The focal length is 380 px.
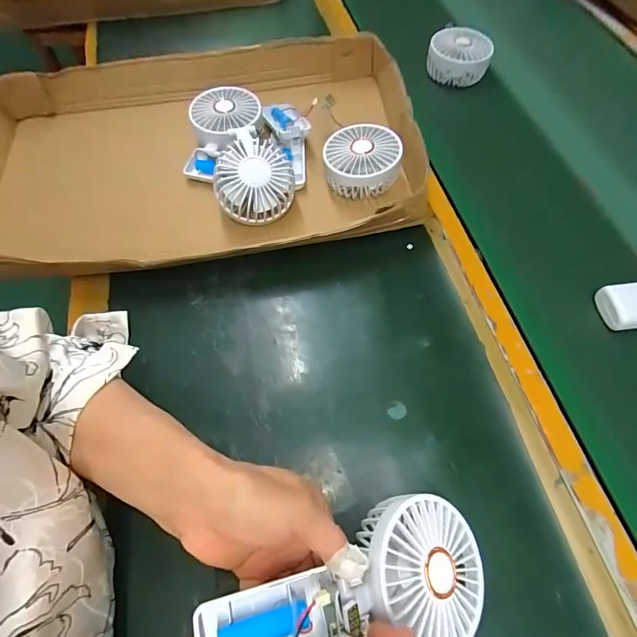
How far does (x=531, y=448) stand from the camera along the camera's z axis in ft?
1.05

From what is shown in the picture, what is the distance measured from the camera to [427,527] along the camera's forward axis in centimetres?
24.8

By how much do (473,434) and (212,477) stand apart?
0.22m

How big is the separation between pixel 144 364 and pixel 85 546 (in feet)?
0.55

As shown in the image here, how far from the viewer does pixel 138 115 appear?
557mm

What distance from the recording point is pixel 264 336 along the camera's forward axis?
374mm

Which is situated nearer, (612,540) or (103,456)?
(103,456)

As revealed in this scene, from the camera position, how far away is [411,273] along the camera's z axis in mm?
403

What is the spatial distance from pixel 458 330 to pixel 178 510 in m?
0.28

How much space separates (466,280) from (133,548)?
37.5 cm

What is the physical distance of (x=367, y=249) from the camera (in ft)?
1.39

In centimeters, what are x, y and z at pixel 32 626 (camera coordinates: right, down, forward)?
(-14.2, 15.3, 19.1)

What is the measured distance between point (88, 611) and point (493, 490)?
286 mm

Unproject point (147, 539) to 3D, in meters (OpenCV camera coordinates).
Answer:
(-0.130, 0.167, 0.291)

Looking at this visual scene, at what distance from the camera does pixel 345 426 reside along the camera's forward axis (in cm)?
33.3

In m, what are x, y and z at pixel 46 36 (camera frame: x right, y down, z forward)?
(-0.790, -0.819, 1.117)

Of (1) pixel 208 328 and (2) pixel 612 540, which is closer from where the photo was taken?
(2) pixel 612 540

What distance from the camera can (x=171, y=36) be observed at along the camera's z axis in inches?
27.95

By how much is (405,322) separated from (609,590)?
0.25 meters

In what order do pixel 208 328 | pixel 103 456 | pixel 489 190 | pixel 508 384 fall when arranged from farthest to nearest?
pixel 489 190 > pixel 208 328 > pixel 508 384 > pixel 103 456

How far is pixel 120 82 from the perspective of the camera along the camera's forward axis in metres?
0.52

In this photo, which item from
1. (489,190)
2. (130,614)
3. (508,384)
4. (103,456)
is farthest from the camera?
(489,190)

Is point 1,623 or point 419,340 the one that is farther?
point 419,340
